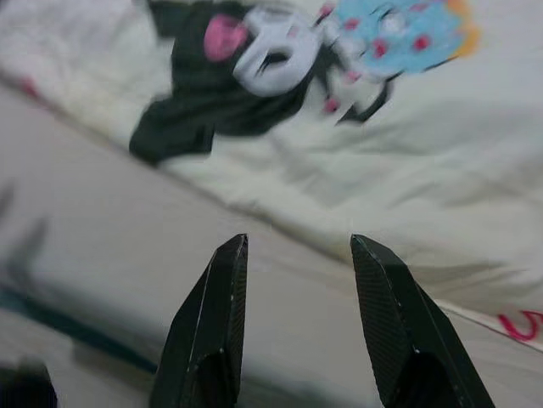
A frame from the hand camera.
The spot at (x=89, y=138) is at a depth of 30.2 cm.
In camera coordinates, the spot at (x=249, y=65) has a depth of 27.0 cm.
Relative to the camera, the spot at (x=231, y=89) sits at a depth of 27.3 cm.
